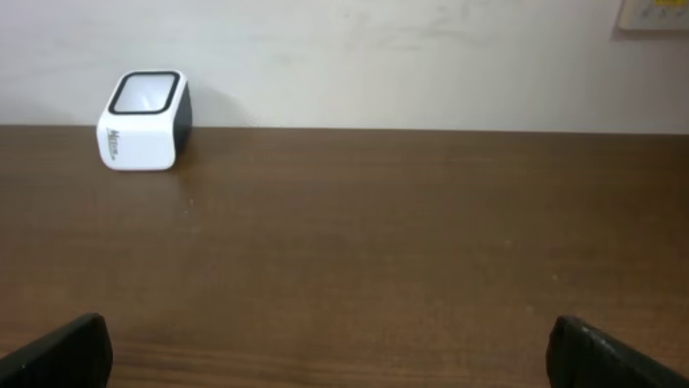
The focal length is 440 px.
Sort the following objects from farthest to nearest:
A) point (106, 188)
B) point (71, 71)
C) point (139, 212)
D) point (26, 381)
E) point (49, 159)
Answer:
1. point (71, 71)
2. point (49, 159)
3. point (106, 188)
4. point (139, 212)
5. point (26, 381)

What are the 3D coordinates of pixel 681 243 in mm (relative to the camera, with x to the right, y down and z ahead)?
(311, 46, 416)

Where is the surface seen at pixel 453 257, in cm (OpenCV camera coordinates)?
(9.5, 5.5, 39.0)

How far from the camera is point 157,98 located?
1.703 feet

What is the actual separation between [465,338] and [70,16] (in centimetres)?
61.5

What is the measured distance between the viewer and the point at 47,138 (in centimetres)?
59.0

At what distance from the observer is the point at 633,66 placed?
0.591 metres

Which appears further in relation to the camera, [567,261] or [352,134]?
[352,134]

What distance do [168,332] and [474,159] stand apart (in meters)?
0.407

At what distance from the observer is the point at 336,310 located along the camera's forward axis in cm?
33.2

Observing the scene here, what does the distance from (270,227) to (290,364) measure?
158 millimetres

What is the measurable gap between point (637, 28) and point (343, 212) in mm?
459

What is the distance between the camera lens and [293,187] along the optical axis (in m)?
0.489

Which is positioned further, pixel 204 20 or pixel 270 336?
pixel 204 20

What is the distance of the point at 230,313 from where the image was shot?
0.328 metres

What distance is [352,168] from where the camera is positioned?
529mm

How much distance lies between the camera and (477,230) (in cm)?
42.5
